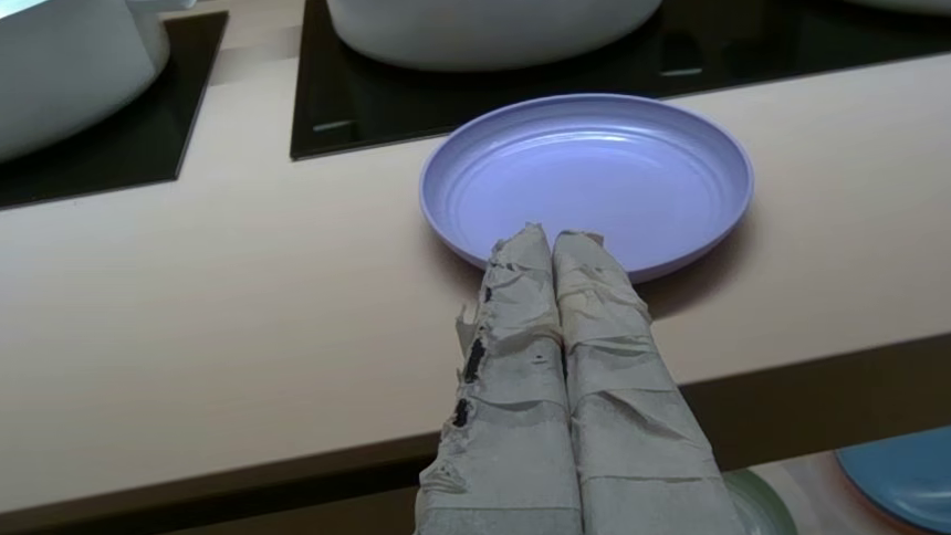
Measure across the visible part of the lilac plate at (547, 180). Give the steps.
Actual span ≈ 19.2 cm
Endpoints: (424, 167), (747, 201)
Span in pixels = sqrt((747 - 424)^2 + (201 - 167)^2) = 325 px
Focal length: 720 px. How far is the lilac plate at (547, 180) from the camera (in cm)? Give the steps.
Distance from the camera = focal length * actual span / span in pixels = 720 * 19.2 / 325 = 42.5 cm
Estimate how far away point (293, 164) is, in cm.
52.5
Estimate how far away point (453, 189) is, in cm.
45.2
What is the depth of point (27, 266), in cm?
46.1
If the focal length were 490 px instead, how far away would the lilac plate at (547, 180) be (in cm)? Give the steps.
Distance from the camera = focal length * actual span / span in pixels = 490 * 19.2 / 325 = 28.9 cm
